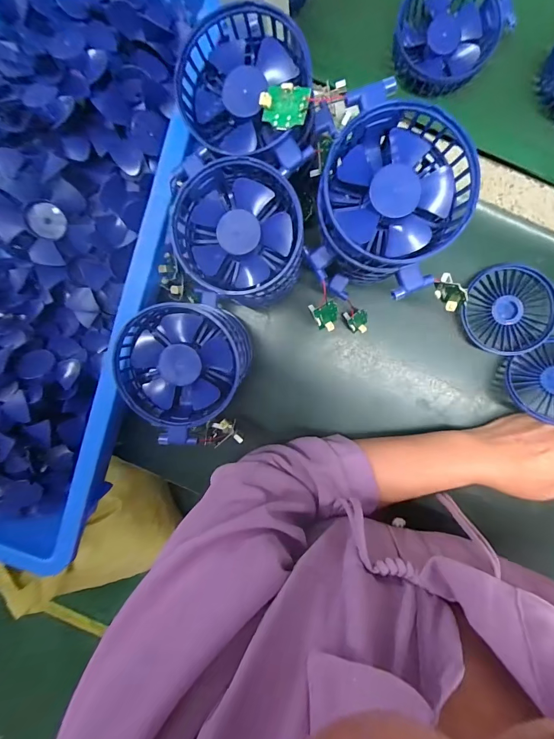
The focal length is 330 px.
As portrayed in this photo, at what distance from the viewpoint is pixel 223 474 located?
0.300 metres

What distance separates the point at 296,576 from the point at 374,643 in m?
0.050

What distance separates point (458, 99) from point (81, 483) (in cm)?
51.6

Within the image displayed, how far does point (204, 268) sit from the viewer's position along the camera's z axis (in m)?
0.250

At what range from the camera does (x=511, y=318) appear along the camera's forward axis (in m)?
0.334

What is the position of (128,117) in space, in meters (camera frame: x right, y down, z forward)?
(-0.122, -0.206, 0.274)

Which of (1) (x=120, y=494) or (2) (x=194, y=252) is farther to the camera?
(1) (x=120, y=494)

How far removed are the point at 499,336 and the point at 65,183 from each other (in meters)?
0.430

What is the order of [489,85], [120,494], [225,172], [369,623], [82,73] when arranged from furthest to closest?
[120,494]
[489,85]
[82,73]
[225,172]
[369,623]

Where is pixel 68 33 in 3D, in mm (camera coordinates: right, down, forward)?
(-174, -280, 279)

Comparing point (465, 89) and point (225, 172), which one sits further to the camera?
point (465, 89)

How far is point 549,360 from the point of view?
334 mm

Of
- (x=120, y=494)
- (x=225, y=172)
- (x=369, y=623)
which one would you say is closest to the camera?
(x=369, y=623)

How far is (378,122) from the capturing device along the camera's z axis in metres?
0.201

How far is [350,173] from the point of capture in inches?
8.29

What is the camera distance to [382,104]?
19.5cm

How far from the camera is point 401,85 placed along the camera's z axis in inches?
12.68

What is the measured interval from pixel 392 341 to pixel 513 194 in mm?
181

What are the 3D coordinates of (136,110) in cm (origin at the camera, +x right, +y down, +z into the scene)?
(-11.5, -21.3, 27.4)

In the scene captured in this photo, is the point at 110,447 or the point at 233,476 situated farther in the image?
the point at 110,447

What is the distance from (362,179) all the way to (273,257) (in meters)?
0.079

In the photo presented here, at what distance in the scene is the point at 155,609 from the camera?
17.9 cm

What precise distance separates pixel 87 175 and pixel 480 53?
374 mm
